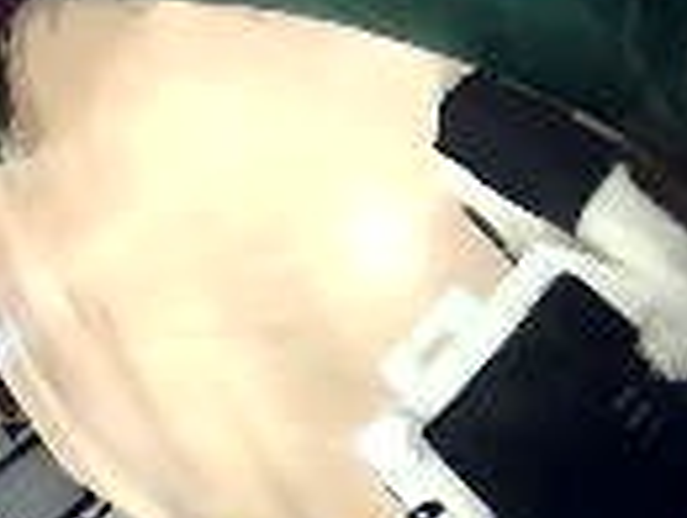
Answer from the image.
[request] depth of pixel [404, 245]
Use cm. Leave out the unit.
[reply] 10.6
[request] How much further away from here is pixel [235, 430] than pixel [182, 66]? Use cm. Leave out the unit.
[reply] 7.2
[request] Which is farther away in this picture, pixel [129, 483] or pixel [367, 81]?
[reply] pixel [129, 483]
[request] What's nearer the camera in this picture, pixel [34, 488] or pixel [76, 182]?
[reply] pixel [76, 182]
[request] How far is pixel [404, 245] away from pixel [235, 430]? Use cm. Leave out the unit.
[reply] 13.5
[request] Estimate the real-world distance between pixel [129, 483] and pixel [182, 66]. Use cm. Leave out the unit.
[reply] 42.5
